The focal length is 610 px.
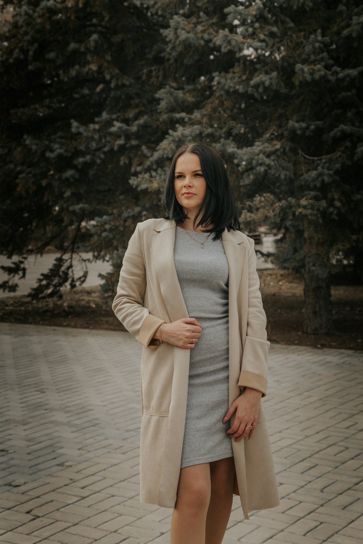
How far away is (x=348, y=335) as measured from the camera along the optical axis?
10305 mm

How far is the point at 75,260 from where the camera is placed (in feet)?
42.7

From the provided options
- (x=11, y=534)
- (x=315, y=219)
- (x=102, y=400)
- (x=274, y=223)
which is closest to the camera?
(x=11, y=534)

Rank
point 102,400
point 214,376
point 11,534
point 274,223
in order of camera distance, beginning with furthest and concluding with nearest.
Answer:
point 274,223 > point 102,400 > point 11,534 > point 214,376

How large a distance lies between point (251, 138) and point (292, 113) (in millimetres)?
773

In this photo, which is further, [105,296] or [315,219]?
[105,296]

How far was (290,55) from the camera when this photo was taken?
848cm

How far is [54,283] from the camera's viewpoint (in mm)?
12375

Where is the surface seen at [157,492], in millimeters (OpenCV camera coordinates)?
(-95, 857, 2373)

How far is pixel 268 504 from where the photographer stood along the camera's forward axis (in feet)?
8.41

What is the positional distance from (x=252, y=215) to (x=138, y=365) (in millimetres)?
2624

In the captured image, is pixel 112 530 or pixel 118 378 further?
pixel 118 378

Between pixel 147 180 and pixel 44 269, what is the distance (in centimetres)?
1579

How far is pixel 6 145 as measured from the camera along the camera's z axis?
10.6 metres

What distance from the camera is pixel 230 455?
8.21 ft

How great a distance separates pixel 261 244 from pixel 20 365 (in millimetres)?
20956

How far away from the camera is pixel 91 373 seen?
8016mm

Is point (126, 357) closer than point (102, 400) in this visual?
No

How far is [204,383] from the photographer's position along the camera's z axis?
2.48 metres

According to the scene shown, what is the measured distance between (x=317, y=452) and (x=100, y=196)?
260 inches

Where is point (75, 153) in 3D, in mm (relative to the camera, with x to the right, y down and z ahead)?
(-1735, -1944, 10000)

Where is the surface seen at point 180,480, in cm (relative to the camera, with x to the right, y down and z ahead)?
(0, 82, 240)

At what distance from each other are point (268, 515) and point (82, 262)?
1015 cm
